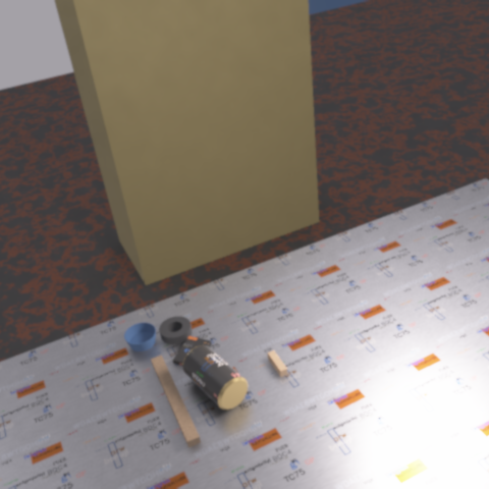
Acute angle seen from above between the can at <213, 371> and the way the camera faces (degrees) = 34
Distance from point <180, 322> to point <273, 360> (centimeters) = 23
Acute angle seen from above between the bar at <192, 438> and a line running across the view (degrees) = 67
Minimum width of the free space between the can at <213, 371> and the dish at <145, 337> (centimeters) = 12
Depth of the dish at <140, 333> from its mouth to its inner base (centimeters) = 2
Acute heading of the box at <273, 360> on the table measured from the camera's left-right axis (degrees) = 66
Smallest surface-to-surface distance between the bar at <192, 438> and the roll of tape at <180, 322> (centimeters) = 5
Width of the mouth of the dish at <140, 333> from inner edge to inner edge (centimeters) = 6
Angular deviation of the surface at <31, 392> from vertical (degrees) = 90
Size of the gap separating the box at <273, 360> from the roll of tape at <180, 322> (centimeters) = 18
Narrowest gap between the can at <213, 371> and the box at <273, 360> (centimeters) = 7
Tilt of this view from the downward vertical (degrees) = 56
